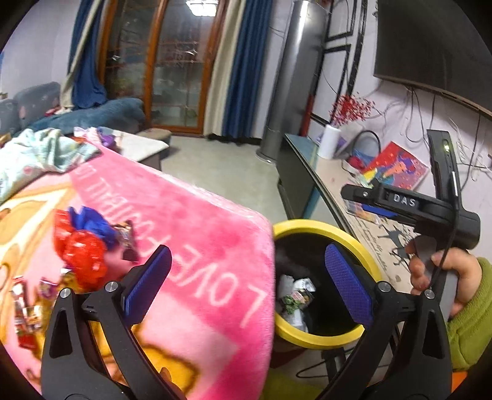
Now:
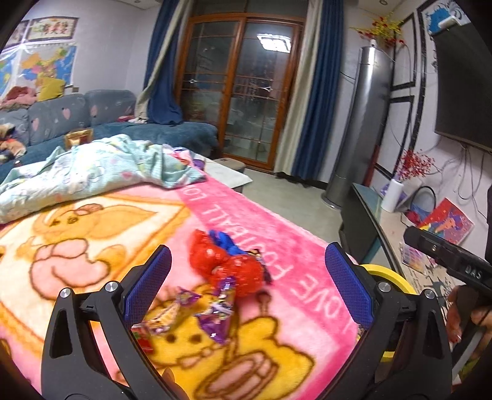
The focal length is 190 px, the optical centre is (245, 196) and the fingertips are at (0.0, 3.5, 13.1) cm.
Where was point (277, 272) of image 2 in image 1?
[148, 247]
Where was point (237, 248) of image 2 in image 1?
[97, 223]
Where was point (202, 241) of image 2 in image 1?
[59, 221]
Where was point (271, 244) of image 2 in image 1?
[149, 212]
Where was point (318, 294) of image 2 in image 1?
[200, 272]
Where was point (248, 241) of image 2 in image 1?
[123, 212]
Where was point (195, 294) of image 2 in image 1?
[52, 284]
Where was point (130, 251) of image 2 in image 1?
[22, 248]
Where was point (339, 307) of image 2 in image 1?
[234, 289]
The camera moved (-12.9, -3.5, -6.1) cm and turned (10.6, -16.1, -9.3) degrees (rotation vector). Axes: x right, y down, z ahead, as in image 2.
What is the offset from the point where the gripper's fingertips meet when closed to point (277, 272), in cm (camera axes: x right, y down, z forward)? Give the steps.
Match in image 1: (148, 247)
Lens distortion: too large to triangulate
Estimated depth ~ 29.6 cm
Right of the camera ~ 5.3 cm
Down from the camera ~ 12.8 cm
Offset = (right, down, depth) - fingertips = (5.3, 12.8, 29.6) - (0.0, 3.5, 13.1) = (5.3, 9.3, 16.5) cm
Between the fingers? no
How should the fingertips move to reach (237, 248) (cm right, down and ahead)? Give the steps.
Match in image 1: (97, 223)
Lens distortion: too large to triangulate
Estimated depth ~ 28.1 cm
Right of the camera ~ -1.2 cm
Down from the camera ~ 8.0 cm
Offset = (right, down, depth) - fingertips = (-1.2, 8.0, 28.1) - (0.0, 3.5, 13.1) = (-1.2, 4.5, 15.0) cm
Between the fingers? no
